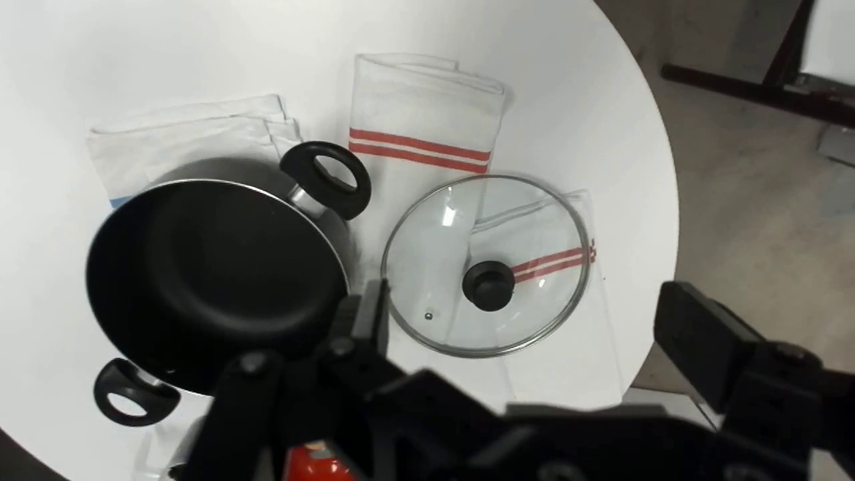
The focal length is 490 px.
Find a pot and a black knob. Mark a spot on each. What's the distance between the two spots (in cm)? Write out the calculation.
Pot: at (221, 259), depth ≈ 55.7 cm
Black knob: at (488, 279), depth ≈ 54.1 cm
Offset in the image plane ≈ 30.2 cm
Depth offset = 55.7 - 54.1 = 1.6 cm
Straight-line distance = √(offset in the image plane² + depth offset²) = √(30.2² + 1.6²) = 30.2 cm
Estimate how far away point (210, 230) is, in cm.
54.1
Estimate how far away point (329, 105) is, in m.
0.50
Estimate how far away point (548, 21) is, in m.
0.48
